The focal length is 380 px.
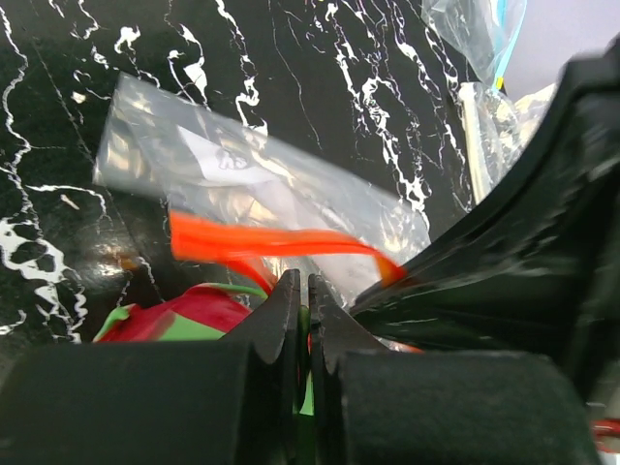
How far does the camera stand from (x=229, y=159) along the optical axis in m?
0.28

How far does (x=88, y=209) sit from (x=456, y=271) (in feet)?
0.70

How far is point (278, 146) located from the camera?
12.10 inches

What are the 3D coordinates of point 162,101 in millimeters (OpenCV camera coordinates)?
(-102, -93, 257)

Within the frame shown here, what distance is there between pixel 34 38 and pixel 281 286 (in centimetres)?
22.2

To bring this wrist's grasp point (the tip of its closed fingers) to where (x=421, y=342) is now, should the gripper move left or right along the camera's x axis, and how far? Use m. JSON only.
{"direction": "right", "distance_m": 0.046}

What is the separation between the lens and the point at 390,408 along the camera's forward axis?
3.6 centimetres

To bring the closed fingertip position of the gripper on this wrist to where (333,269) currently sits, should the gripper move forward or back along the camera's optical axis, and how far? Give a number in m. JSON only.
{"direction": "forward", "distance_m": 0.163}

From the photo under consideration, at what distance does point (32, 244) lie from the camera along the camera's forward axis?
212 millimetres

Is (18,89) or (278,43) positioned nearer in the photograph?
(18,89)

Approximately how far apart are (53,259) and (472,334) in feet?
0.74

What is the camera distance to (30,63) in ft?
0.71

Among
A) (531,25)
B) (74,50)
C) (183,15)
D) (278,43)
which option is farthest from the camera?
(531,25)

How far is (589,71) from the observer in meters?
0.09

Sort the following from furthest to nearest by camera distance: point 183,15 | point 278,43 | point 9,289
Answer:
1. point 278,43
2. point 183,15
3. point 9,289

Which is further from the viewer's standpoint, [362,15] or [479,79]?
[479,79]

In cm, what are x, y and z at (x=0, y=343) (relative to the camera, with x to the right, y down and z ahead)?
(-16.8, 5.8, 20.2)

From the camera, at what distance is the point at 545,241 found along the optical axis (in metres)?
0.09

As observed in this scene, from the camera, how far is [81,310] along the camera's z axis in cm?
22.3

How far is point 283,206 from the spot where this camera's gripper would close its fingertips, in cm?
15.6

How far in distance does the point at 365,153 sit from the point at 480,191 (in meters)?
0.18

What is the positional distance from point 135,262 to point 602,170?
0.792ft

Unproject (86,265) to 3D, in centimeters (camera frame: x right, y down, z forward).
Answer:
(-13.6, 1.8, 22.6)

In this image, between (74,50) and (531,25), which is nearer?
(74,50)

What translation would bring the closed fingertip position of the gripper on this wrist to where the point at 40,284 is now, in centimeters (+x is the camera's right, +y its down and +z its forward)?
(-15.3, 0.8, 6.4)

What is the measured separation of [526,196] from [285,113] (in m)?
0.25

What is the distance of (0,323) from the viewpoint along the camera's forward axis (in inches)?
7.96
